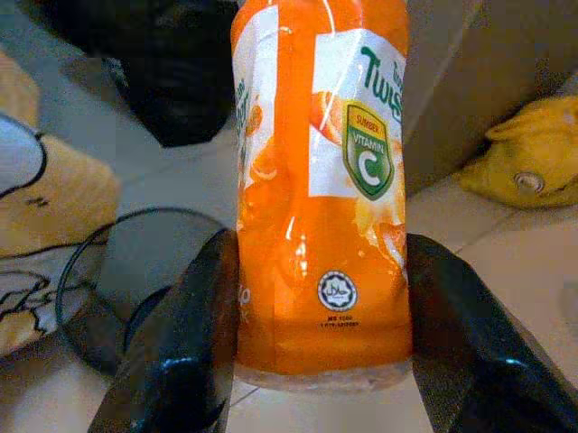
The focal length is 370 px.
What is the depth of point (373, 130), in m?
0.088
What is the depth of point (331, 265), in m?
0.077
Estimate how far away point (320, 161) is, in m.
0.082
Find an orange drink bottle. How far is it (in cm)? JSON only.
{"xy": [321, 180], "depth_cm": 8.1}
